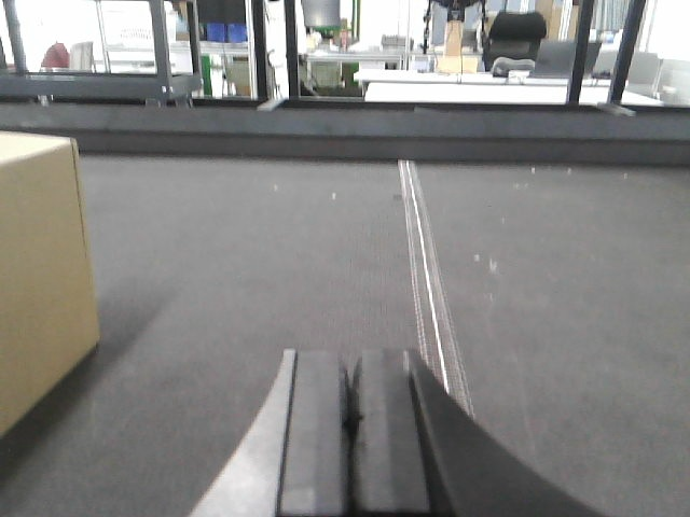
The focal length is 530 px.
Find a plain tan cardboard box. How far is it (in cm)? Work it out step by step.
Position in the image: (49, 317)
Edge pixels: (49, 137), (49, 390)
Apparent size = 390 - 137 = 253 px
Real size ≈ 16.8 cm
Distance = focal length · real size / apparent size = 530 · 16.8 / 253 = 35.2 cm
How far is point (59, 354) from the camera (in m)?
0.36
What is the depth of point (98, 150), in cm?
100.4
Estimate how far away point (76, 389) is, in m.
0.35
